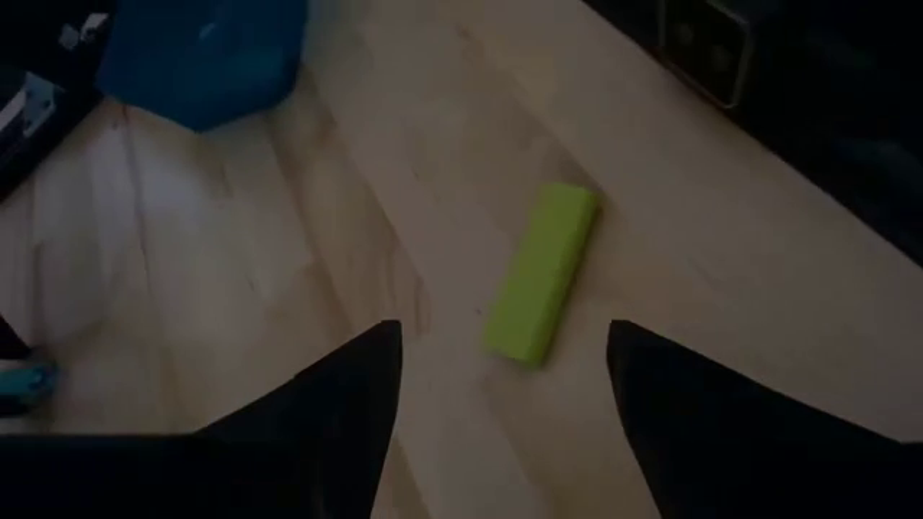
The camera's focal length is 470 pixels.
Q1. Give your best guess for how wide the lime-green block is. Measure in cm.
A1. Roughly 2.6 centimetres.

Q2. What's your best estimate of how long the lime-green block is, in cm?
A2. Roughly 7.7 centimetres.

